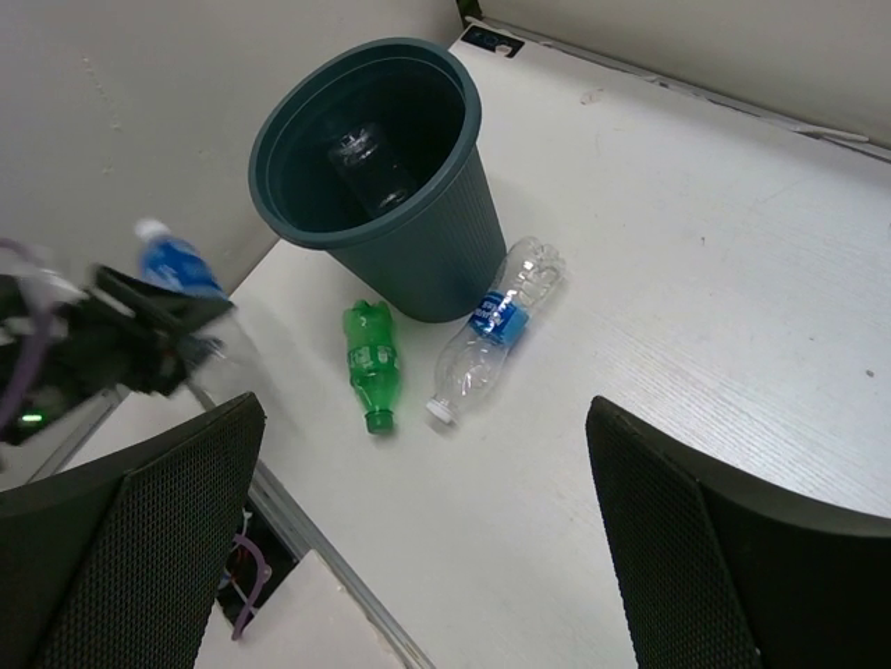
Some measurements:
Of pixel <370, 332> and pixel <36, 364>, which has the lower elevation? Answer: pixel <370, 332>
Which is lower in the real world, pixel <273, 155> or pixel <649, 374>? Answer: pixel <649, 374>
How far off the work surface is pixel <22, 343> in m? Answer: 0.349 m
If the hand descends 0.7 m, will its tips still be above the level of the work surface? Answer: no
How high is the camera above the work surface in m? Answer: 0.579 m
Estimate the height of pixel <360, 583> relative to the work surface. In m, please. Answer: 0.000 m
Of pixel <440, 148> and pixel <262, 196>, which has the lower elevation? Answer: pixel <440, 148>
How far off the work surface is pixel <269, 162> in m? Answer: 0.230 m
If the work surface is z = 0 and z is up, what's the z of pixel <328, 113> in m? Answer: 0.209 m
